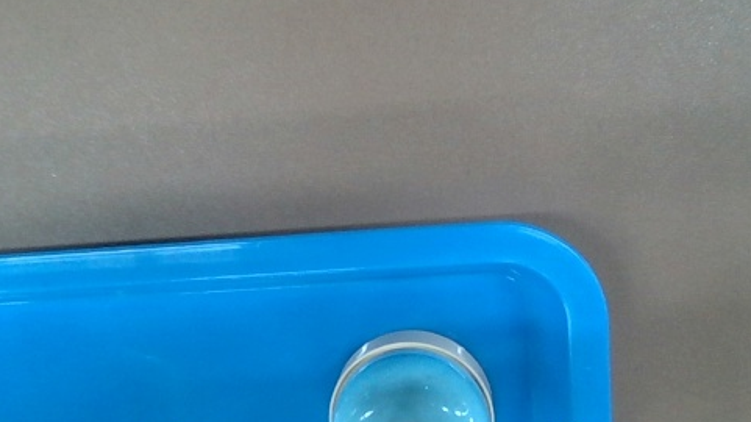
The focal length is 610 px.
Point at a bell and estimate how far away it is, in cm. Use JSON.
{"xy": [412, 419], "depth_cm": 20.6}
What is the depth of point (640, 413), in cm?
23.8
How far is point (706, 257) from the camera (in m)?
0.228
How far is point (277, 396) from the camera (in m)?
0.246
